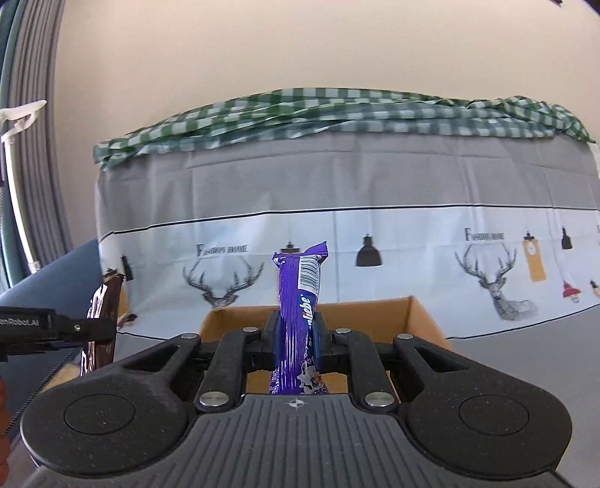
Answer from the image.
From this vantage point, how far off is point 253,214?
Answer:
I'd say 60.0 centimetres.
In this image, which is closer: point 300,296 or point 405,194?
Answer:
Point 300,296 is nearer the lens.
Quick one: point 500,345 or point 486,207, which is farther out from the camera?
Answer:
It's point 486,207.
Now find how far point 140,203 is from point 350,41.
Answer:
About 72.6 centimetres.
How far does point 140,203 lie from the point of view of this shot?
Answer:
That's 60.0 centimetres.
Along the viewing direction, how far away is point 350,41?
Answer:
Maybe 63.1 centimetres.
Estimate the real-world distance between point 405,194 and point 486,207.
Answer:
About 21.8 centimetres, straight-line.
